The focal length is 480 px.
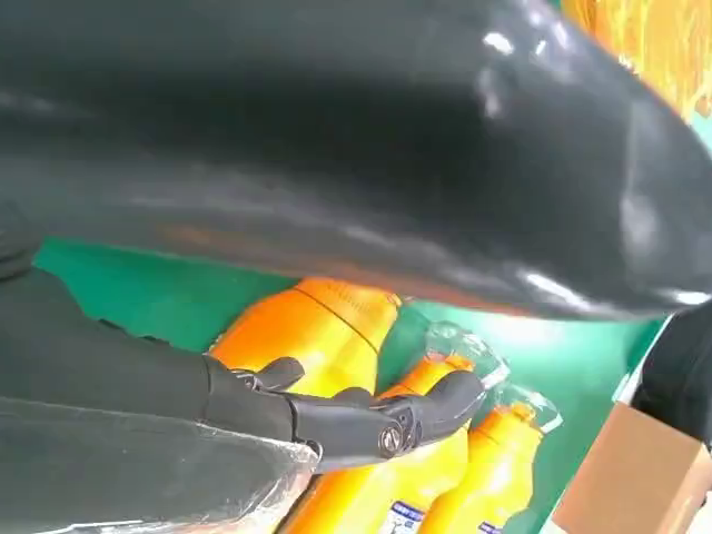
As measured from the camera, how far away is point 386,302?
238 mm

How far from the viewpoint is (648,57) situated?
0.421 m

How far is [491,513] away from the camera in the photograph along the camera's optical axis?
39.3 centimetres

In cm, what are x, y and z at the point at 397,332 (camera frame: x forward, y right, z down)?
(33.4, 2.9, 4.5)

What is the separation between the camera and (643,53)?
16.24 inches

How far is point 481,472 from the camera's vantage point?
397mm

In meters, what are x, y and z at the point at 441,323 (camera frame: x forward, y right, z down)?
(0.354, 0.063, 0.041)

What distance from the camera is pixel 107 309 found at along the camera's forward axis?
21.3 cm

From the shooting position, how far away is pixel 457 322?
0.378m

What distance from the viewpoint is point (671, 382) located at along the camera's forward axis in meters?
0.746

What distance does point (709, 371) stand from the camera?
0.732 m
